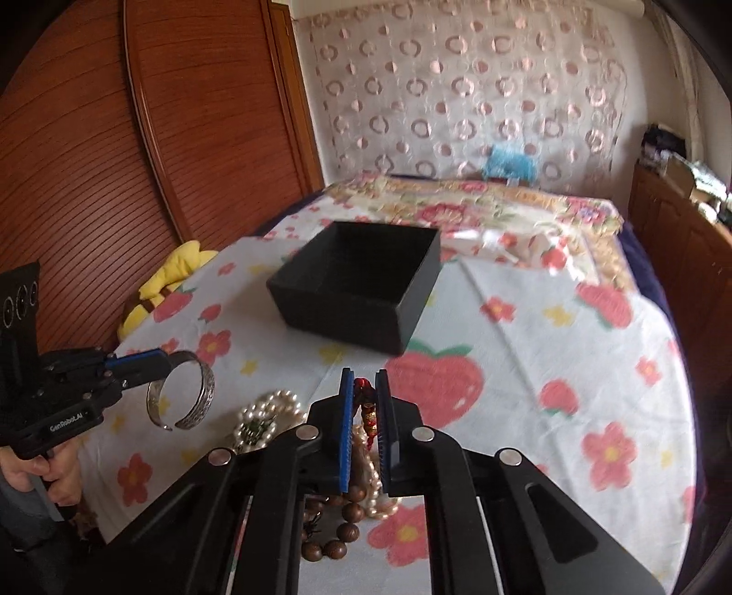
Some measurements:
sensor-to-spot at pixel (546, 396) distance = 174 mm
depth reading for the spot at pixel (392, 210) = 1123 mm
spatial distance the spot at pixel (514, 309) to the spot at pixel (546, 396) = 99 mm
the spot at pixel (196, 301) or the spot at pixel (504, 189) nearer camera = the spot at pixel (196, 301)
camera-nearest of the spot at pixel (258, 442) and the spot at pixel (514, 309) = the spot at pixel (258, 442)
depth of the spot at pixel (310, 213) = 1064 mm
